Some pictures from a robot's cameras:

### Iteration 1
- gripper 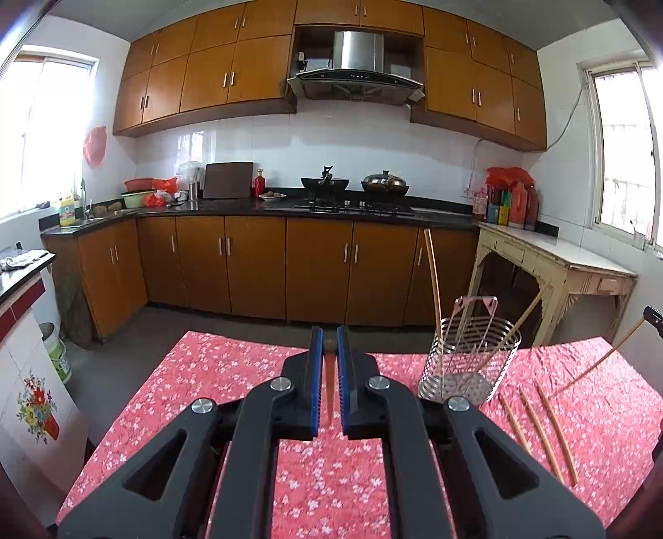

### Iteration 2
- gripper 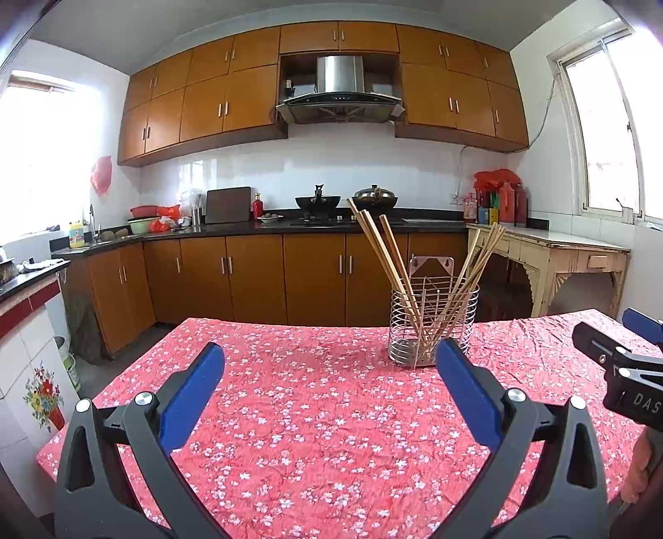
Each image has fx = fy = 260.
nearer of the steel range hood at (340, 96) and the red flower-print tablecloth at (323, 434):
the red flower-print tablecloth
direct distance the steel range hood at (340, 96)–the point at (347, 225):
0.9 meters
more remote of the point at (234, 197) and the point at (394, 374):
the point at (234, 197)
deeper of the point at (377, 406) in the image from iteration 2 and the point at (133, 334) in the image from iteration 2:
the point at (133, 334) in the image from iteration 2
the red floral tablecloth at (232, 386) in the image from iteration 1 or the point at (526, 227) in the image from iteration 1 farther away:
the point at (526, 227) in the image from iteration 1
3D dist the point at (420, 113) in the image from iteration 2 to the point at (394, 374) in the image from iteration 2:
1.7 meters
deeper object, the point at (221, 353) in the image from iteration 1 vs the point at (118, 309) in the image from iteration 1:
the point at (118, 309) in the image from iteration 1
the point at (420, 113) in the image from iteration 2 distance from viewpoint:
1.4 meters
